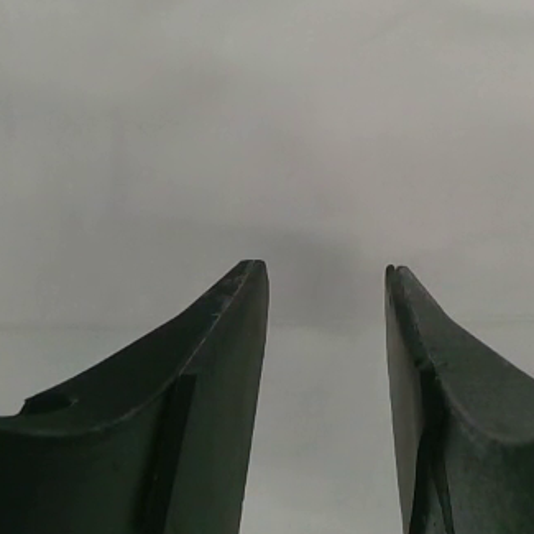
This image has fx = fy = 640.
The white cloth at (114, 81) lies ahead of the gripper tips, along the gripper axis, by 0.065 metres.
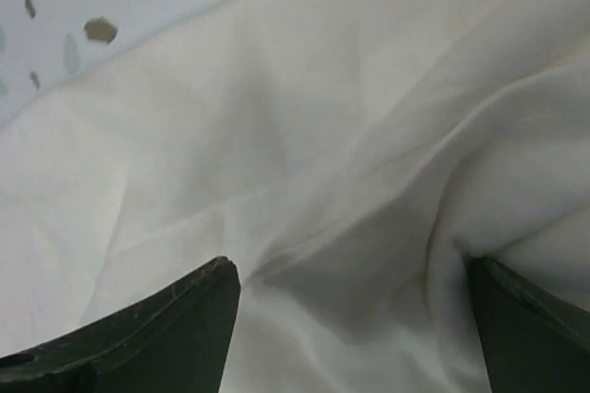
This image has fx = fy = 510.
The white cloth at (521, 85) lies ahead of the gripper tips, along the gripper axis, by 0.018 metres.
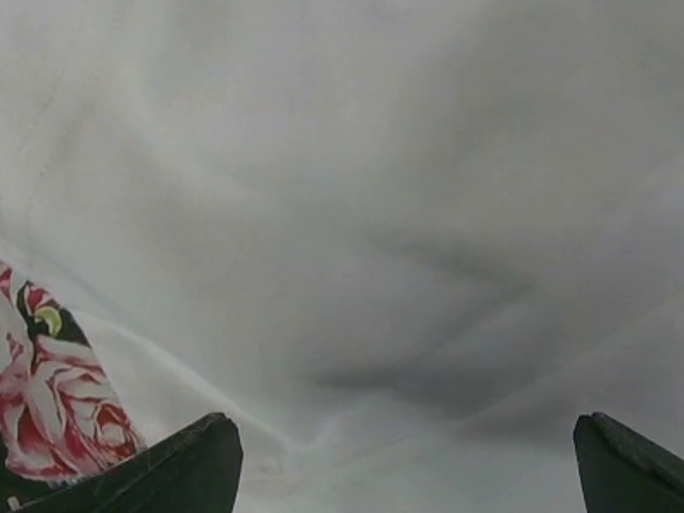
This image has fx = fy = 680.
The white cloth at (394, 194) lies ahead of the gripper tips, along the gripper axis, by 0.048 metres.
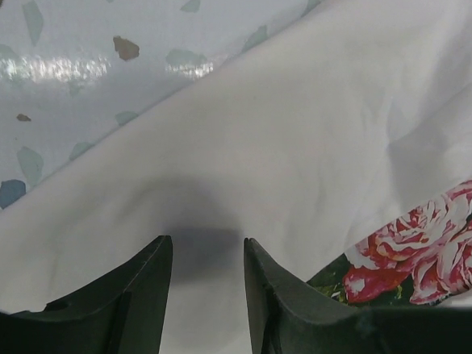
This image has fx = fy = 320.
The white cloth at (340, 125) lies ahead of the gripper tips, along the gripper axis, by 0.046 metres.
